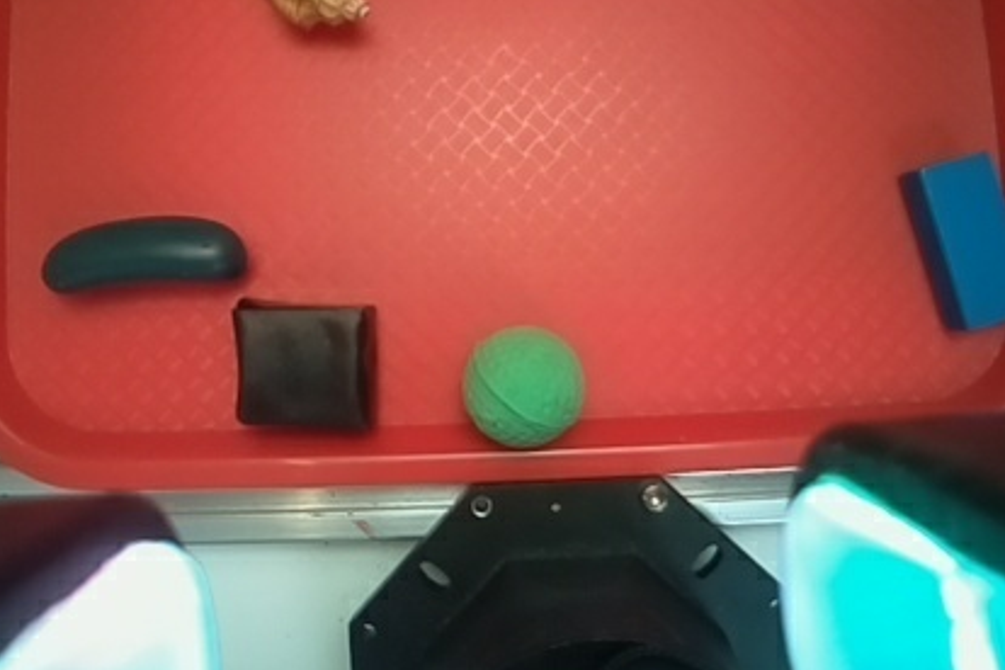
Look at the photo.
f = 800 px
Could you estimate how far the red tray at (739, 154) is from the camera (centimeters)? Depth: 29 centimeters.
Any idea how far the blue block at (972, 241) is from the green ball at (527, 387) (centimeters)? The distance is about 17 centimeters.
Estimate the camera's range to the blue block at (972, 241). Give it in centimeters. I'd say 28 centimeters.
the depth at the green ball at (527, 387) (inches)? About 10 inches from the camera.
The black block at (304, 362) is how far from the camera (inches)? About 10 inches.
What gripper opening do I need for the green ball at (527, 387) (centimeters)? Roughly 4 centimeters.
